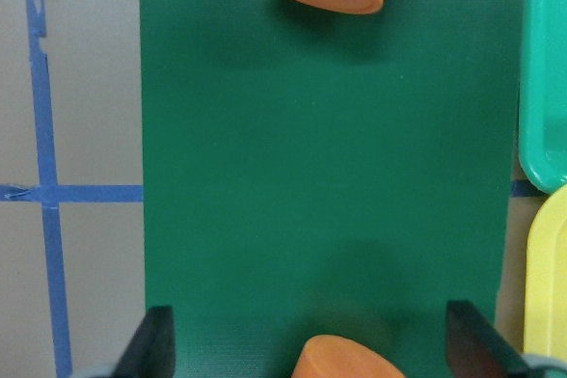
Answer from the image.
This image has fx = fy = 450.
fingertips to the green tray at pixel (549, 135), full move in tool frame pls
In centimetres, please. No need to be exact.
Right by 14 cm, up by 6 cm, forward by 9 cm

